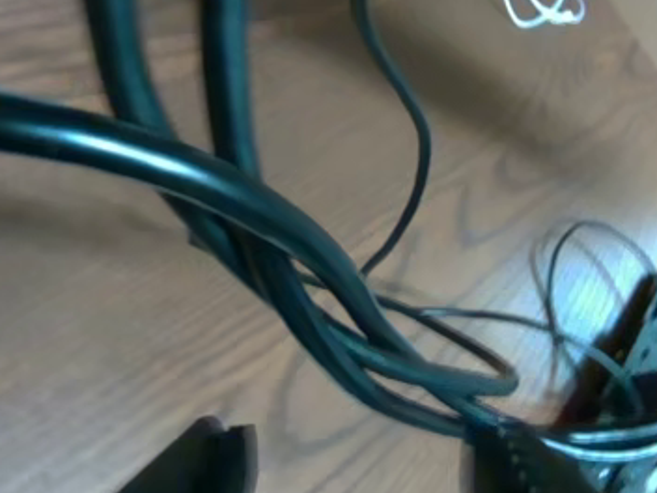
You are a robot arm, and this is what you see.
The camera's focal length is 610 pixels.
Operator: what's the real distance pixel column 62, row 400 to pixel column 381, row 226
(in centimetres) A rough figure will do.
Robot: My estimate is 25 centimetres.
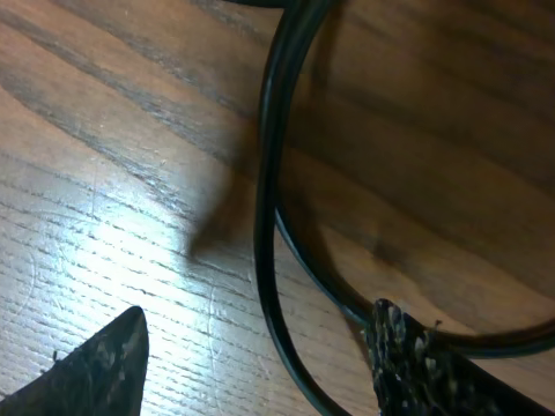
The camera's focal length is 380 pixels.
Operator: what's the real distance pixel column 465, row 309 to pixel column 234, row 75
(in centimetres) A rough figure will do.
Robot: My estimate is 10 centimetres.
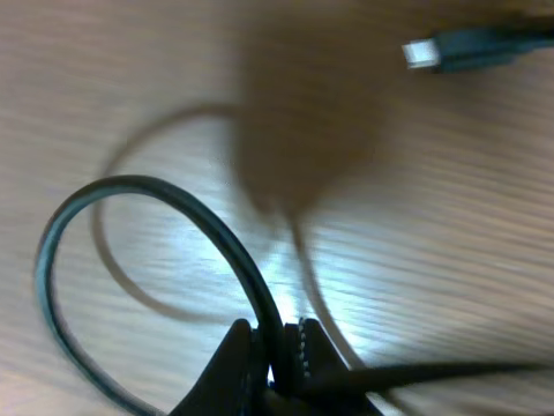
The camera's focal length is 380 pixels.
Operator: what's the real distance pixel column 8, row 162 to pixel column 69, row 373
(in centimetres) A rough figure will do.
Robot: My estimate is 9 centimetres.
